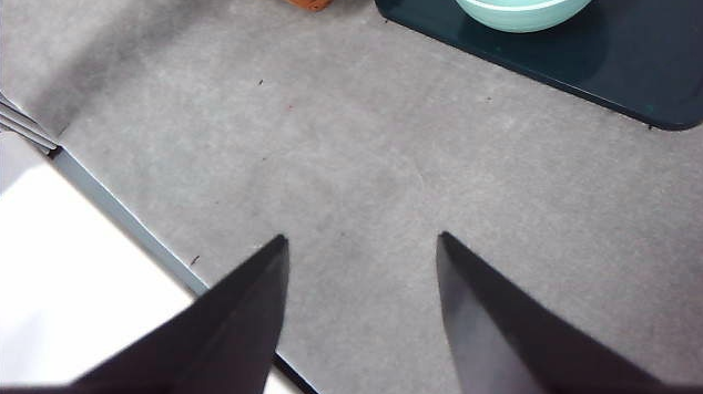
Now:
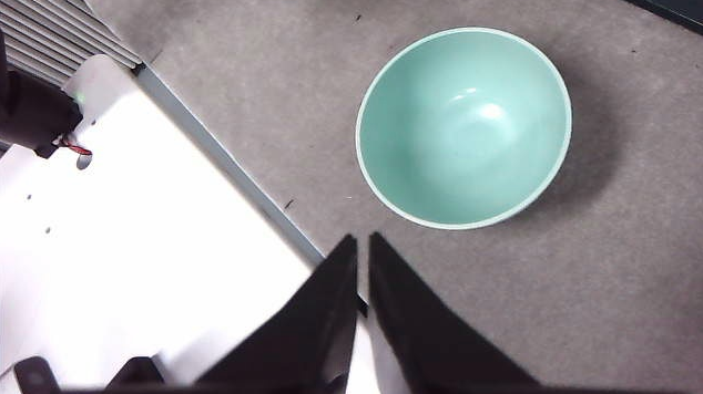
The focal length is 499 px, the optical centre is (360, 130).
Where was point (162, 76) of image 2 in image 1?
[70, 148]
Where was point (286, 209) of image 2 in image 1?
[192, 265]
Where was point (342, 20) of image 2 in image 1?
[245, 85]
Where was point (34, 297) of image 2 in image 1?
out of view
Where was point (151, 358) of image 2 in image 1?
out of view
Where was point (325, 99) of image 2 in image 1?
[230, 157]
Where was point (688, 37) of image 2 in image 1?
[529, 84]
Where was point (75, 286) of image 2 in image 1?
out of view
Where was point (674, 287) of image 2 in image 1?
[535, 294]
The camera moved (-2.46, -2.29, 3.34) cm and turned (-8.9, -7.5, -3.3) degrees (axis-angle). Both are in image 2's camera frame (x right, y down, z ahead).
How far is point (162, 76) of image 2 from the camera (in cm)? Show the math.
Match in image 1: (70, 148)
Lens distortion: small
With the camera's turn undone = (70, 148) rotated by (8.9, 7.5, 3.3) degrees = (151, 57)
Shift in y = 57 − 76 = -19 px
Pixels from centre = 57 − 130 = -73 px
Depth = (focal length × move down − pixels from centre × move ahead) / shift = (499 × (-2.29) − (-73) × 3.34) / (-19) = (-1142.71 − (-243.82)) / (-19) = -898.89 / (-19) = 47.3 cm
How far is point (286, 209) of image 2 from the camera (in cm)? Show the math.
Match in image 1: (192, 265)
Lens distortion: small
With the camera's turn undone = (192, 265) rotated by (8.9, 7.5, 3.3) degrees = (261, 174)
Shift in y = 174 − 209 = -35 px
Pixels from centre = 174 − 130 = 44 px
Depth = (focal length × move down − pixels from centre × move ahead) / shift = (499 × (-2.29) − 44 × 3.34) / (-35) = (-1142.71 − 146.96) / (-35) = -1289.67 / (-35) = 36.8 cm
